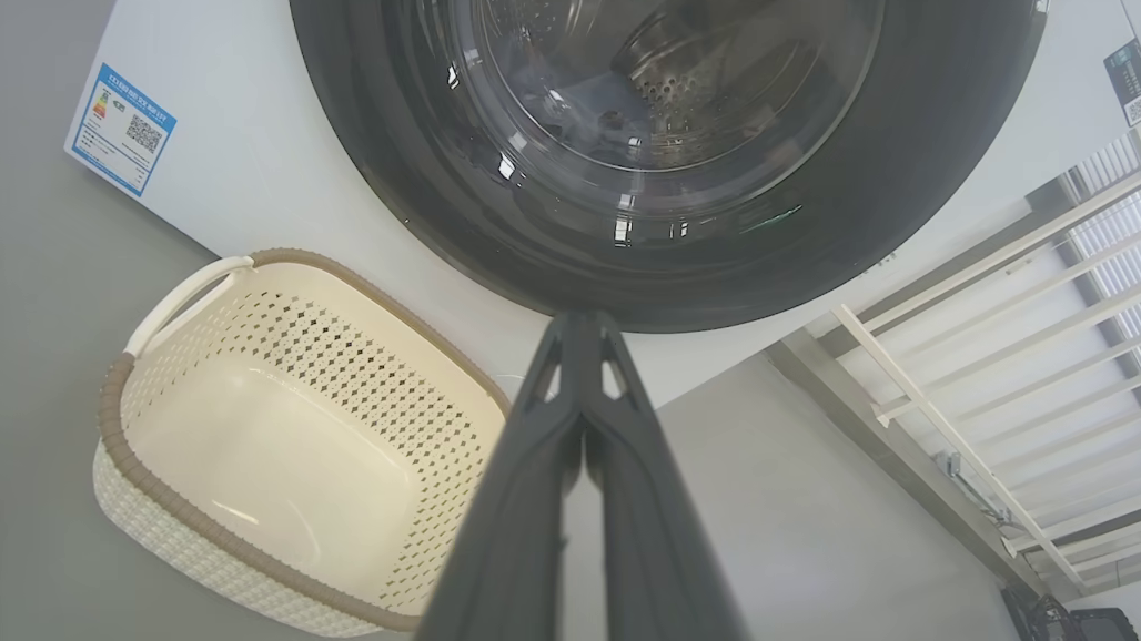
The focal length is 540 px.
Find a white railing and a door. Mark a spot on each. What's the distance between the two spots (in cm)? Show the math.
White railing: pixel (1080, 334), depth ≈ 173.9 cm
Door: pixel (975, 64), depth ≈ 33.8 cm
Offset across the image ≈ 137.4 cm
Depth offset = 173.9 − 33.8 = 140.1 cm
Distance = √(offset across the image² + depth offset²) = √(137.4² + 140.1²) = 196.2 cm
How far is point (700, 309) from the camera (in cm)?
47.6
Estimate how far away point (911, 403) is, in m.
1.851
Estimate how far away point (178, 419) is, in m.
0.448
